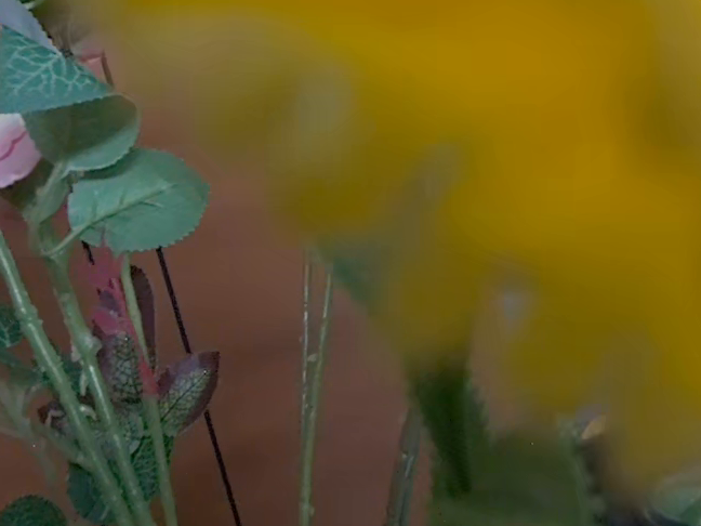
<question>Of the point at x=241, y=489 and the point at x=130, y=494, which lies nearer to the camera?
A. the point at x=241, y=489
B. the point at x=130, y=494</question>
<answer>B</answer>
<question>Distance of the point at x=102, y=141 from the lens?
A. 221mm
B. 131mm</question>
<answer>A</answer>
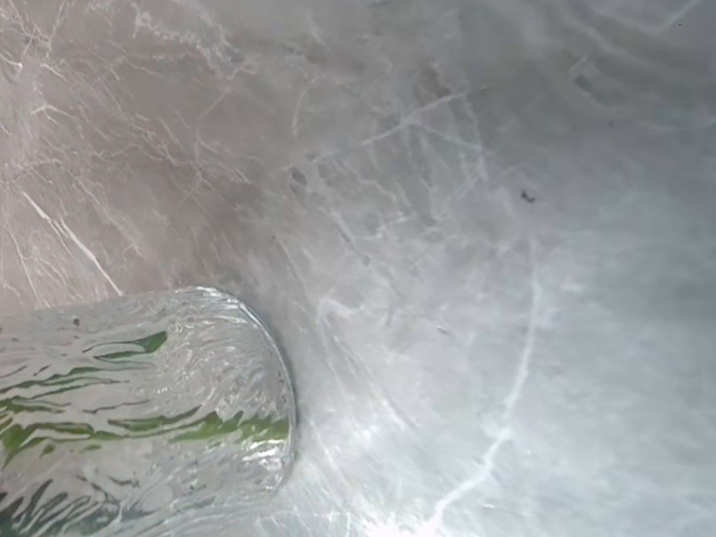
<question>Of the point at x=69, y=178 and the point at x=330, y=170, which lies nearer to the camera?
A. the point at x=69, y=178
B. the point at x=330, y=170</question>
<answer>B</answer>
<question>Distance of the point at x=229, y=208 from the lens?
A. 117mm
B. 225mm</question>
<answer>B</answer>
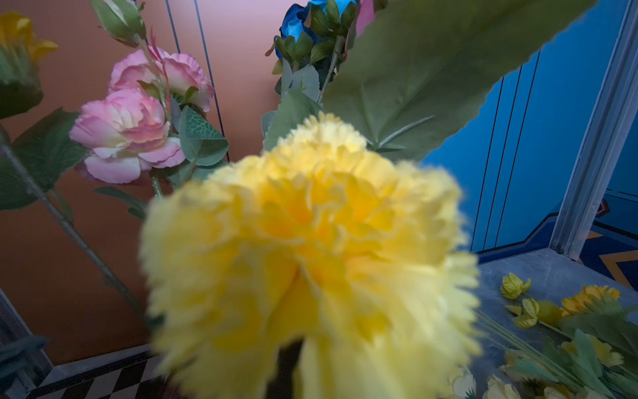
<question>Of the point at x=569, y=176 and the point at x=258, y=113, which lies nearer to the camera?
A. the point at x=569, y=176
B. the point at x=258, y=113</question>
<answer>B</answer>
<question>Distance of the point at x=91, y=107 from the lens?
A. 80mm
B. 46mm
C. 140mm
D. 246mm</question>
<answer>C</answer>
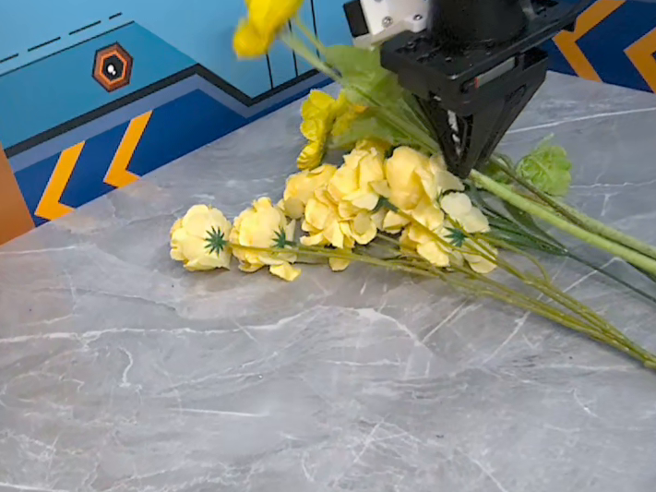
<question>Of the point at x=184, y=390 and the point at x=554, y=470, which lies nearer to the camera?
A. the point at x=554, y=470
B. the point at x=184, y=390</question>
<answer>A</answer>
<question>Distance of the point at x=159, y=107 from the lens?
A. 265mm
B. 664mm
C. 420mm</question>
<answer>B</answer>
